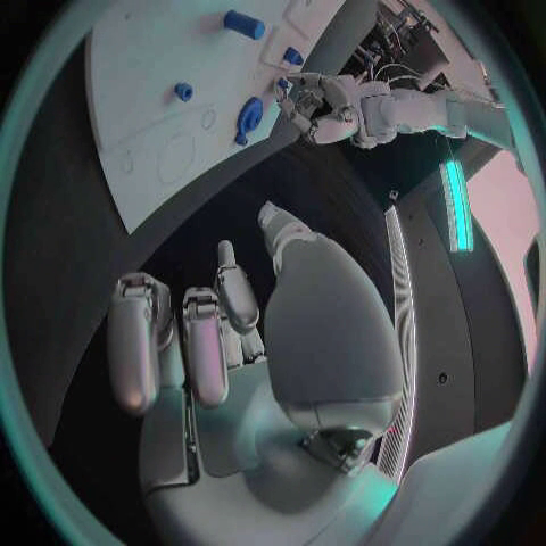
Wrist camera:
Operator: Is point x=201, y=140 nearer the camera than point x=184, y=123 is? Answer yes or no.
Robot: no
Operator: Say the depth of point x=172, y=140. Measure in mm. Digits only.
Robot: 135
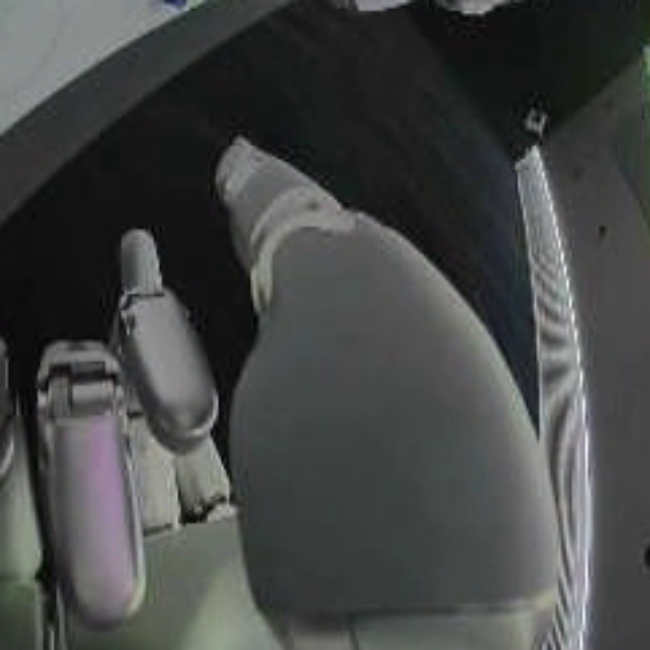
Operator: Is point x=60, y=74 nearer the camera than point x=149, y=22 is? Answer yes or no.
Robot: yes
Operator: Say the depth of point x=12, y=52. Measure in mm. Digits only.
Robot: 124
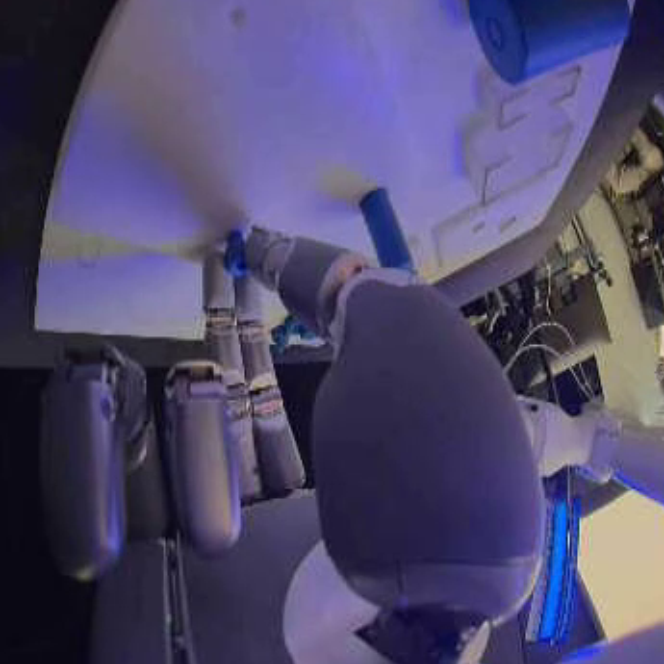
Operator: Is point x=370, y=206 nearer the camera than point x=382, y=76 is? Answer yes or no.
Robot: no
Operator: Say the depth of point x=97, y=210. Measure in mm. Digits only.
Robot: 74
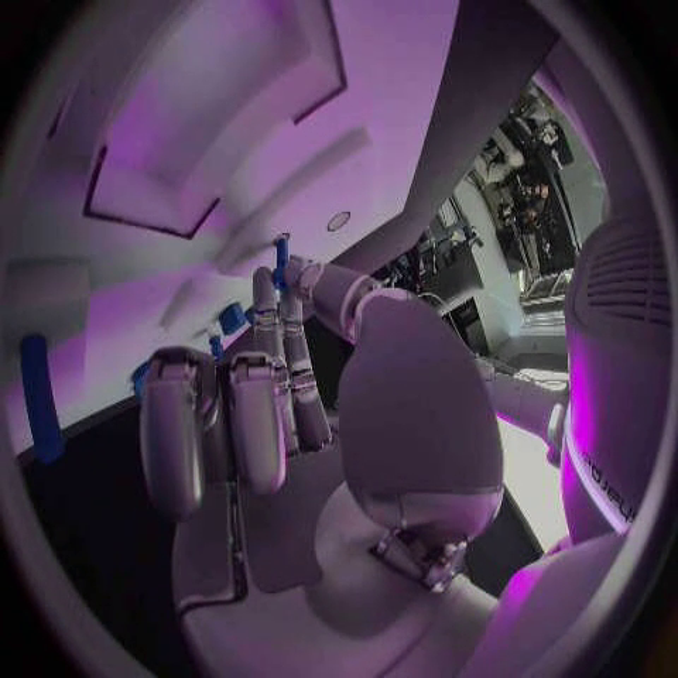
Operator: Is point x=308, y=127 nearer the camera than point x=209, y=284 is? Answer yes or no.
Robot: yes
Operator: Say the depth of point x=304, y=229. Measure in mm. Digits only.
Robot: 130
